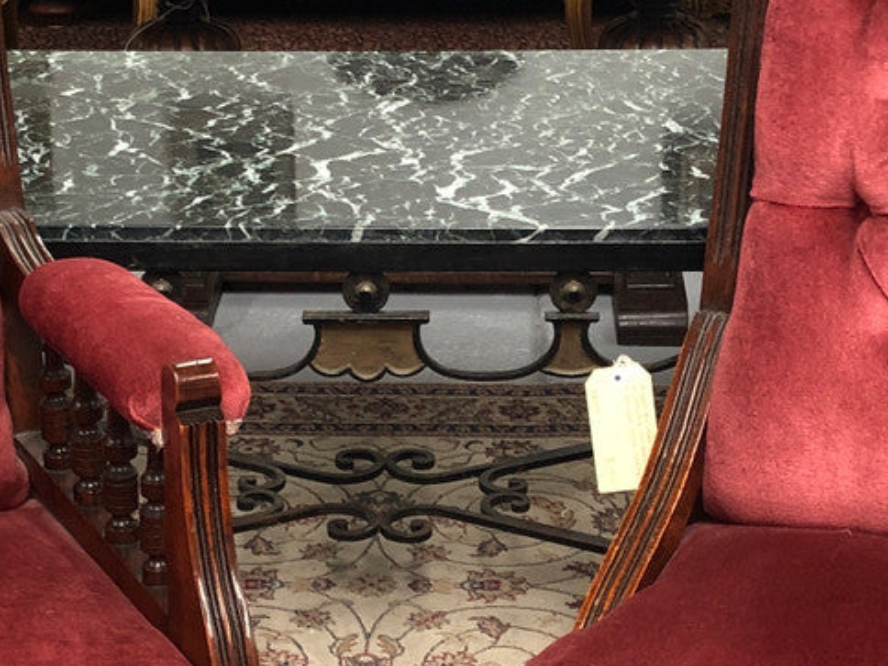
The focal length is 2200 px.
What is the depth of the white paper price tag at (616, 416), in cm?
201.2
